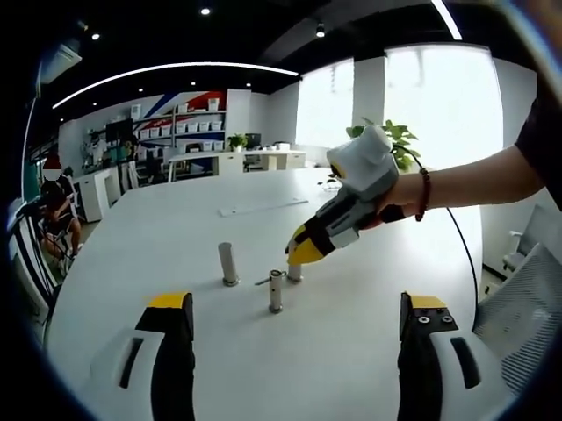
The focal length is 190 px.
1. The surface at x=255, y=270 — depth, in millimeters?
289 millimeters
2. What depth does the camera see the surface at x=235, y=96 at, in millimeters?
4572 millimeters
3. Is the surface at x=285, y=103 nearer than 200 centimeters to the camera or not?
No
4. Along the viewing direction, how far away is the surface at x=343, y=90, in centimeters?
300.0 centimeters
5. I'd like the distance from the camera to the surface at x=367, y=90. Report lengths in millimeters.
2458 millimeters
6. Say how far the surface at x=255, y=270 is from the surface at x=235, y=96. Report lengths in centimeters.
582.6 centimeters
